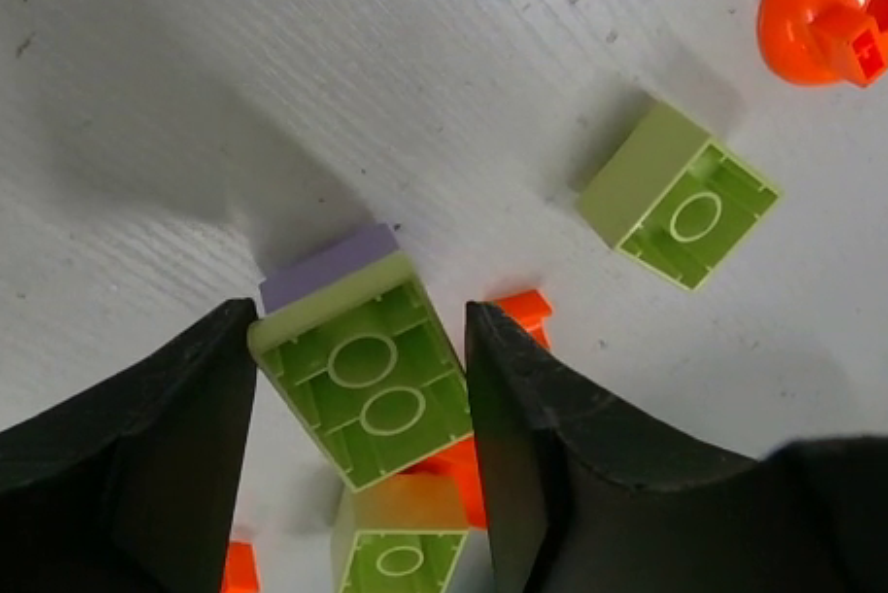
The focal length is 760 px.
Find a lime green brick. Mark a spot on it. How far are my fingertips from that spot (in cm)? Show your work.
Where the fingertips would meet: at (356, 317), depth: about 14.9 cm
Lime green brick: at (677, 199), depth: about 16.7 cm
Ahead = object depth - fingertip depth = 16.7 - 14.9 = 1.8 cm
Right of the fingertips: about 7.0 cm
Down from the fingertips: about -2.4 cm
Total distance = sqrt(ahead^2 + right^2 + down^2) = sqrt(1.8^2 + 7.0^2 + (-2.4)^2) = 7.6 cm
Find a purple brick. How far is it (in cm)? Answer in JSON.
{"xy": [288, 282], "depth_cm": 16.7}
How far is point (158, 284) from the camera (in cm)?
16.5
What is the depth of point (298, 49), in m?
0.145
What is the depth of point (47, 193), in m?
0.146
